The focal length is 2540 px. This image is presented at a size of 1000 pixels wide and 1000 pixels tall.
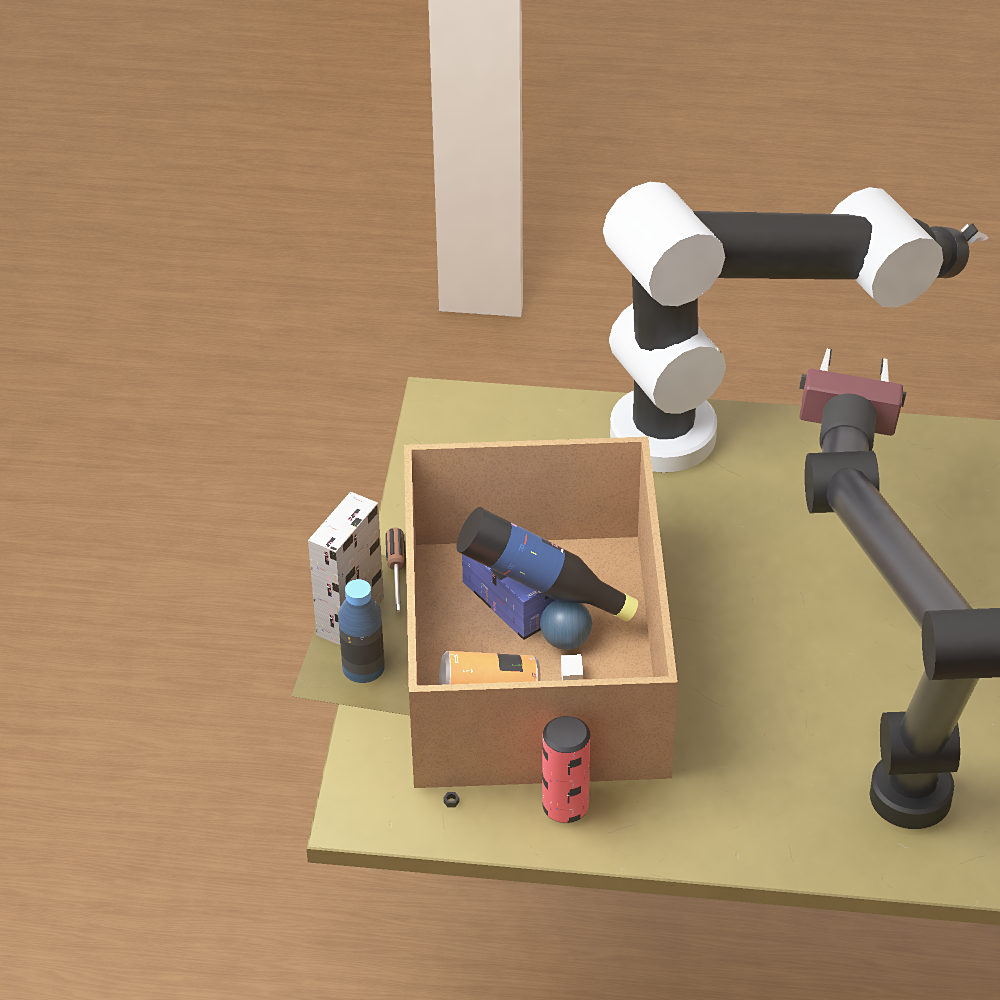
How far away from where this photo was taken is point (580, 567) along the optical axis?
3036 mm

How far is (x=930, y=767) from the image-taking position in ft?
9.314

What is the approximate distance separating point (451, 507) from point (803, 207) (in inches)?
75.71

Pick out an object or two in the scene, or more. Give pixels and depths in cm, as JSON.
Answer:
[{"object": "box", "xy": [344, 559], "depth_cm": 302.0}, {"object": "bottle", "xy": [538, 564], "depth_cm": 301.3}]

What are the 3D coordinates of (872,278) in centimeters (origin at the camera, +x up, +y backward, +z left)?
(27.7, -318.3, -46.6)

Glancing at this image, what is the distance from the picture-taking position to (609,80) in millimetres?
5204

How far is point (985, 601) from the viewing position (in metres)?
3.154

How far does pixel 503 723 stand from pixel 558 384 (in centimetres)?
173.6

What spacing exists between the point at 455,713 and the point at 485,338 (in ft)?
6.089

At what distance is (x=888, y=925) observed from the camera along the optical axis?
12.169 ft

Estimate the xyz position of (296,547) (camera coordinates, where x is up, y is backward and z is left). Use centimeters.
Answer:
(-8.0, -426.6, 34.1)

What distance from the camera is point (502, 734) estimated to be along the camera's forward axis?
2.891 meters

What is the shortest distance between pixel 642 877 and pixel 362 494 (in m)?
1.606

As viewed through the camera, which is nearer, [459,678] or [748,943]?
[459,678]

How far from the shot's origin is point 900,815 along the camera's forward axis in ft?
9.472

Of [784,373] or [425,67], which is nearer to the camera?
[784,373]

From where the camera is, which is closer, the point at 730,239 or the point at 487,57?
the point at 730,239

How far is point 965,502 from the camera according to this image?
10.753 ft
